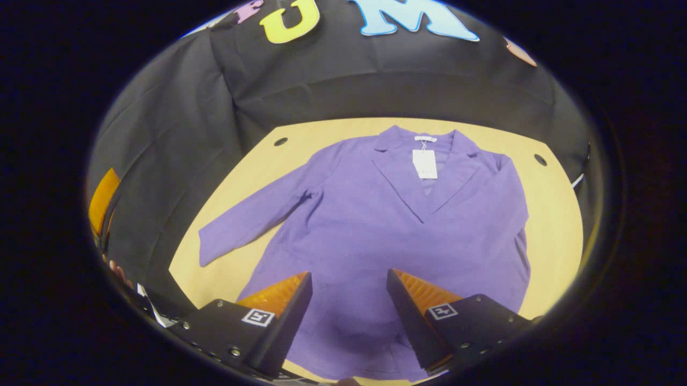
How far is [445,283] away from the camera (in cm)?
15.0

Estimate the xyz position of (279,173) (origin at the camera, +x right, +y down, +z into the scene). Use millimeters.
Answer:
(-166, -70, 418)

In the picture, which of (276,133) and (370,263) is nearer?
(370,263)

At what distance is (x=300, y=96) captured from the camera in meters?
0.564

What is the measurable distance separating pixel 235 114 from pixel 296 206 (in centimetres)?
93.9

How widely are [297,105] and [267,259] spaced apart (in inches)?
25.81

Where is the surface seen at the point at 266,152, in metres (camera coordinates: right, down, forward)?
(-0.265, -0.173, 0.527)

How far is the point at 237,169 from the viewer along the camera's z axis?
1.683 ft

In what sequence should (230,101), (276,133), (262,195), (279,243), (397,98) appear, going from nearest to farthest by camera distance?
(279,243) → (262,195) → (397,98) → (276,133) → (230,101)

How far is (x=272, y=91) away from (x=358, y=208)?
2.341 feet

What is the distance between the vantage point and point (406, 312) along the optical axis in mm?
85

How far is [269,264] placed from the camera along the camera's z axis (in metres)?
0.239

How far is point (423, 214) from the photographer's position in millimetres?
226

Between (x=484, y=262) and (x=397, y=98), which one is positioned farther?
(x=397, y=98)

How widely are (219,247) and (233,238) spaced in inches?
1.80

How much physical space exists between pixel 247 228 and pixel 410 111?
1.912ft

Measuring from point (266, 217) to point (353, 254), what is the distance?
18.9cm

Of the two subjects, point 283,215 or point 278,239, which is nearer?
point 278,239

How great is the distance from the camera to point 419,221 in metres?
0.219

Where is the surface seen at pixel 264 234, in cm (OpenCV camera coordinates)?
(-15.2, 7.9, 29.8)

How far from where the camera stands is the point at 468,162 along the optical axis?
0.908ft

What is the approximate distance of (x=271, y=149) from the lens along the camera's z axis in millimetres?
536

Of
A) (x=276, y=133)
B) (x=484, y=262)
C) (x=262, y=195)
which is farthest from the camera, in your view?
(x=276, y=133)
